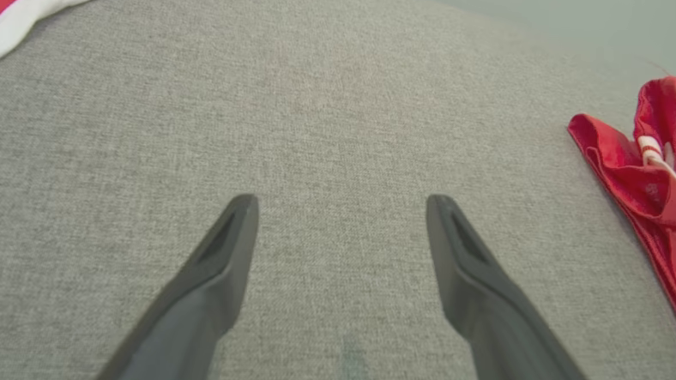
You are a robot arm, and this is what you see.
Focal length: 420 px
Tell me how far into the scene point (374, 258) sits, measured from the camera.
around 16.2 centimetres

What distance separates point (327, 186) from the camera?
around 17.7 centimetres

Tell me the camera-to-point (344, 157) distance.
around 19.1 centimetres

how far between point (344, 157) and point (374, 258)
around 5.2 centimetres

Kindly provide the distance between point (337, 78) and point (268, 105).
around 5.1 centimetres

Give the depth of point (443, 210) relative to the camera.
around 9.6 centimetres

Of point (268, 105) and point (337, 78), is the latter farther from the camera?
yes

